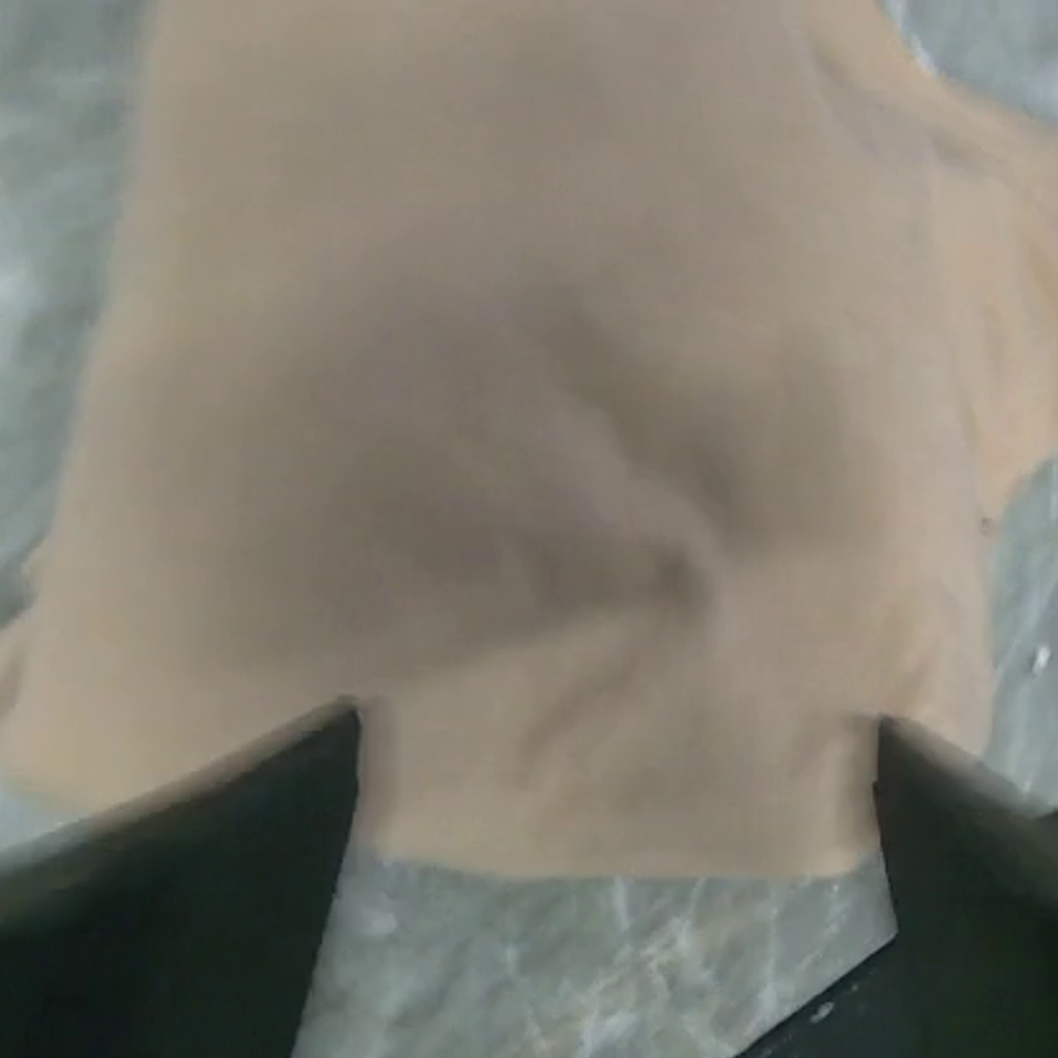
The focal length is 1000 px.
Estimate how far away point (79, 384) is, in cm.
19.6
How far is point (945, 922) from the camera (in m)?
0.113
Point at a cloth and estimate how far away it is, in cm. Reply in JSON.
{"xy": [582, 379], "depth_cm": 18.2}
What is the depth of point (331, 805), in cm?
13.7
